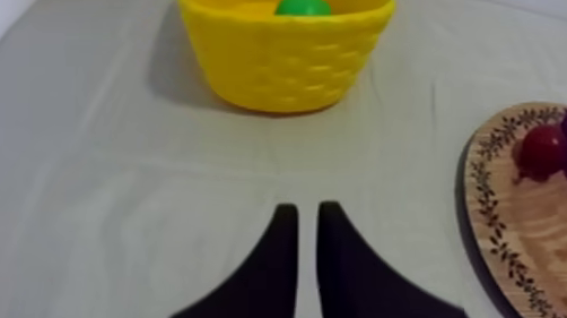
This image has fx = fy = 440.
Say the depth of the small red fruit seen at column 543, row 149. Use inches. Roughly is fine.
14
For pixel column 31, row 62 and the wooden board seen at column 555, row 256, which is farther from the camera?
pixel column 31, row 62
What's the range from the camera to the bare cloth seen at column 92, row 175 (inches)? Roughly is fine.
15
